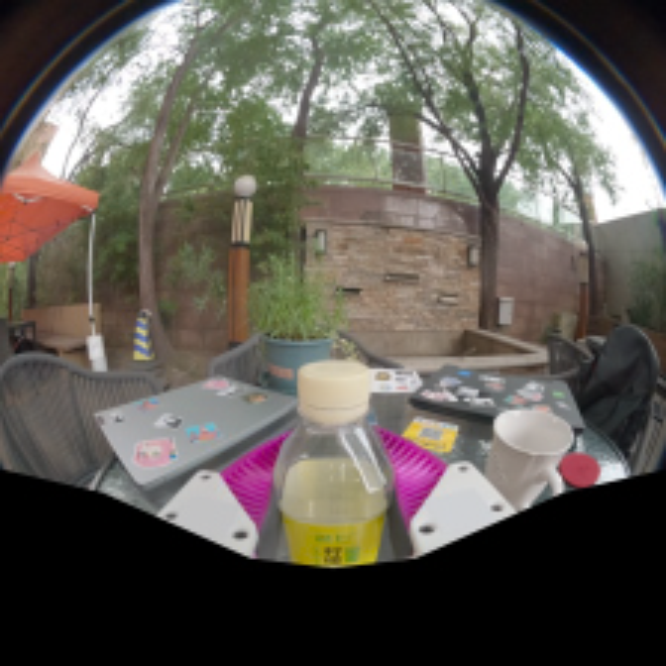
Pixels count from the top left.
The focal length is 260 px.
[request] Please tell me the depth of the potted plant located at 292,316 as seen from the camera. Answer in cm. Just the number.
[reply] 47.6
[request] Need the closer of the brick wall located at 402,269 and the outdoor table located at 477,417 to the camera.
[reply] outdoor table
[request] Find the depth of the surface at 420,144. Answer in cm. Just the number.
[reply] 287.9
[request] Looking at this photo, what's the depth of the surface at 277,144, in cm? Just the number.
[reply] 234.7
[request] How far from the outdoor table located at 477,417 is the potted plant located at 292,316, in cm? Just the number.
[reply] 38.3
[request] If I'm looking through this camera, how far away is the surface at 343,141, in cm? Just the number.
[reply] 277.3
